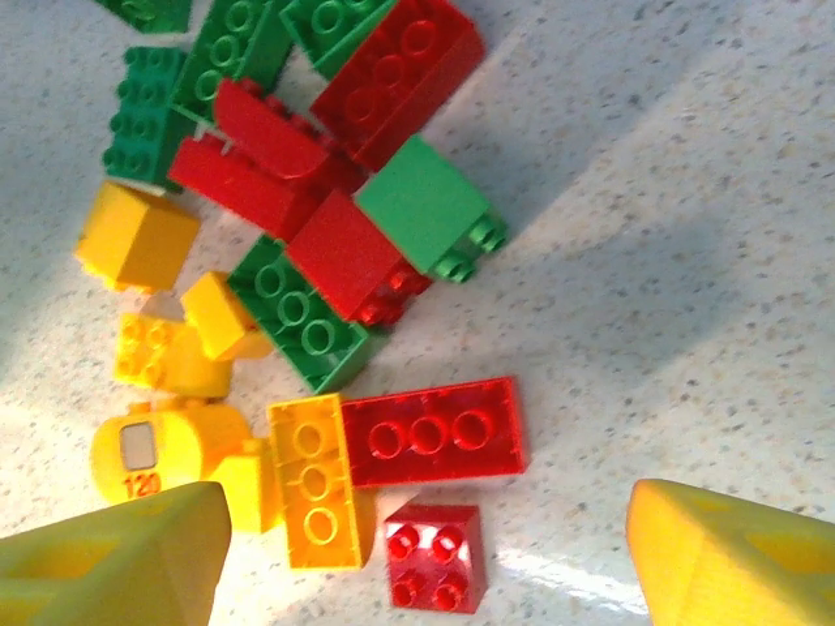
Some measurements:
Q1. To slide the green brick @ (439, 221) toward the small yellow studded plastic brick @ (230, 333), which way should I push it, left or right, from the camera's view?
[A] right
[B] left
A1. [B] left

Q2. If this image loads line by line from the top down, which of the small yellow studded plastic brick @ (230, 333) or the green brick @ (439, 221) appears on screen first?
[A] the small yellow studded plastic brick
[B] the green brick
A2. [B] the green brick

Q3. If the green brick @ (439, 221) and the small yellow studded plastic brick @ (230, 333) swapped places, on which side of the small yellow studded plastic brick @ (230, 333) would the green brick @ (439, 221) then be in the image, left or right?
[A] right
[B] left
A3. [B] left

